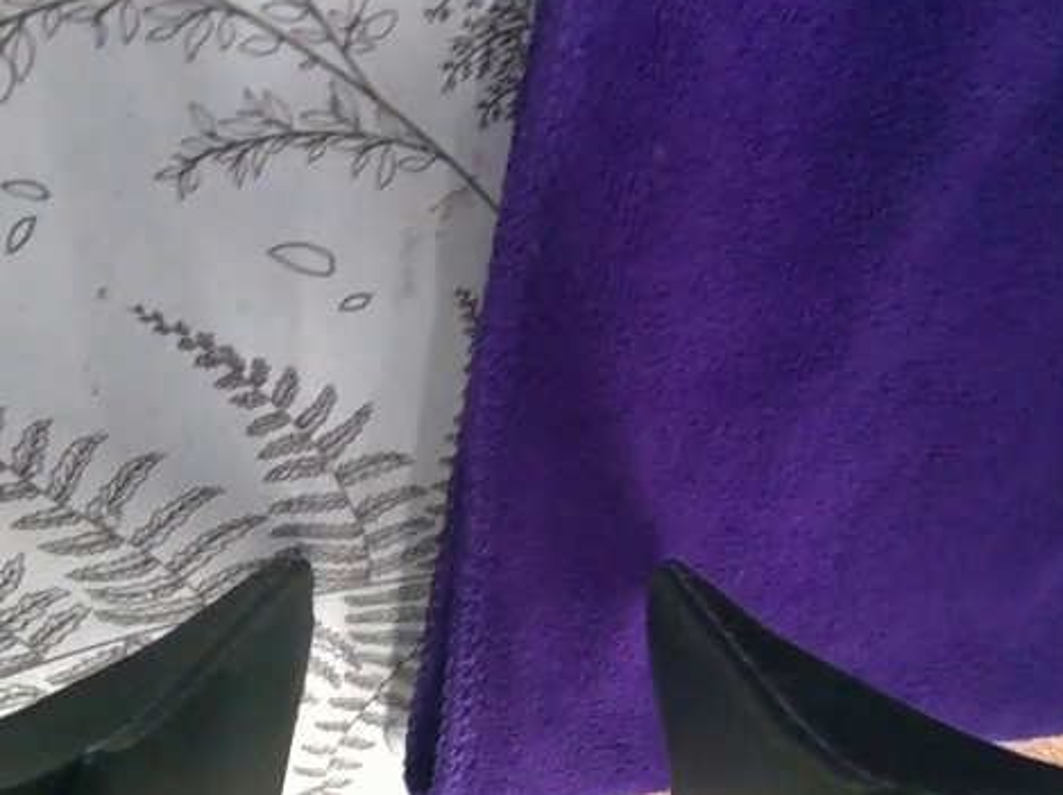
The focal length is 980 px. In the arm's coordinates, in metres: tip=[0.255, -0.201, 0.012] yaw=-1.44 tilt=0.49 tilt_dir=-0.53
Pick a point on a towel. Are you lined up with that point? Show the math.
Towel: at (953, 159)
Going straight down, the gripper lands at: (477, 581)
Error right in the image ≈ 0.073 m
Error up in the image ≈ 0.059 m
Image right, in the arm's axes = (cos(yaw), sin(yaw)) = (cos(-1.44), sin(-1.44)) = (0.130, -0.991)
Image up, in the arm's axes = (-sin(yaw), cos(yaw)) = (0.991, 0.130)
Move = error right × image right + error up × image up = 0.073 × (0.130, -0.991) + 0.059 × (0.991, 0.130) = (0.068, -0.065) m
New position = tip + move = (0.255, -0.201) + (0.068, -0.065) = (0.323, -0.266) m
Distance to move = √(0.068² + (-0.065)²) = 0.094 m
Lined up (within 0.02 m)? 0.094 ≥ 0.02, so no
